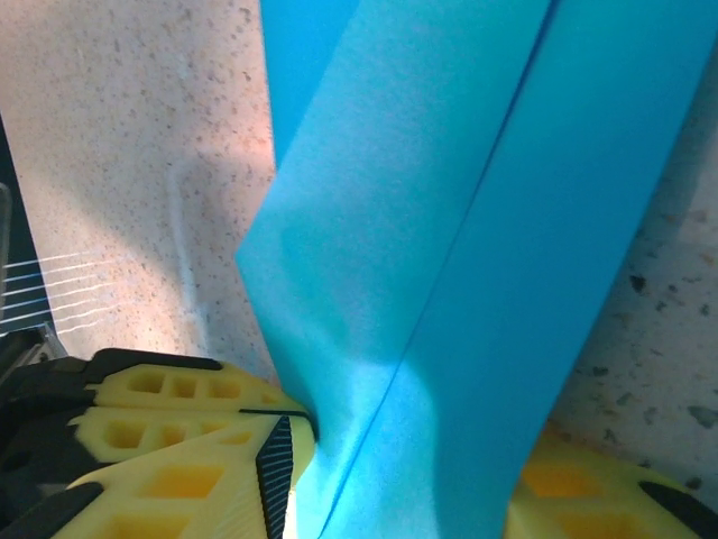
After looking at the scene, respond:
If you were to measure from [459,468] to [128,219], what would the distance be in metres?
0.220

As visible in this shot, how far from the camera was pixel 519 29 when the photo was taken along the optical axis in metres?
0.064

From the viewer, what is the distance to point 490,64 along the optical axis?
68 millimetres

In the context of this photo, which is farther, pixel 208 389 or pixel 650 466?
pixel 208 389

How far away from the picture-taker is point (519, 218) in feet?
0.229

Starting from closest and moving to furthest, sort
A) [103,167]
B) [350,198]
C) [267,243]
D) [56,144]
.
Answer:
[350,198] < [267,243] < [103,167] < [56,144]

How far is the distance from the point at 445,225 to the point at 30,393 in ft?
0.397

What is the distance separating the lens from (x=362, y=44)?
84mm

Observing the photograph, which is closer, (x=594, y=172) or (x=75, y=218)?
(x=594, y=172)

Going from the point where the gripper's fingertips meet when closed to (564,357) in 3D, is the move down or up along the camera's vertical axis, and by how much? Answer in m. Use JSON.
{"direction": "up", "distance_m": 0.021}

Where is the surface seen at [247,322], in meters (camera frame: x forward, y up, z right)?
(0.162, -0.018, -0.042)

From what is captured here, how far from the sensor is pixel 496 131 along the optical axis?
0.229 ft

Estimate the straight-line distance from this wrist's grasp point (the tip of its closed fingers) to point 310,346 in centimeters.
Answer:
3.7

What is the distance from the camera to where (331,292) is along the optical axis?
11.3 centimetres

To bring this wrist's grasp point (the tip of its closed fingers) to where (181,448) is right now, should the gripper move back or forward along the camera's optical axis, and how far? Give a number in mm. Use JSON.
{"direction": "back", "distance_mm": 20}

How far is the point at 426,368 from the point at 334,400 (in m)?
0.041

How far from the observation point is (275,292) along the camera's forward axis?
0.126 m

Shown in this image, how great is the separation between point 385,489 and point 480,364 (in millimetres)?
54

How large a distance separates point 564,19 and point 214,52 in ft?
0.360

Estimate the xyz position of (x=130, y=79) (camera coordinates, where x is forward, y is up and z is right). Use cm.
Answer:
(18.7, 8.4, -9.9)

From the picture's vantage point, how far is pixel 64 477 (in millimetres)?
99

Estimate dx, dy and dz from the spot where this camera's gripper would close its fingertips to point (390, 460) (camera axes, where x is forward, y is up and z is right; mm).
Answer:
(17, -12, 6)

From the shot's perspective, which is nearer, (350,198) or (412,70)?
(412,70)

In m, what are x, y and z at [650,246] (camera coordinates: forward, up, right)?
(0.063, 0.004, 0.042)

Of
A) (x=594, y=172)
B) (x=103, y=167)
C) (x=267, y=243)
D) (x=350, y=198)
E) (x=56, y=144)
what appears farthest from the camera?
(x=56, y=144)

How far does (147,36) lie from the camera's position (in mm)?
166
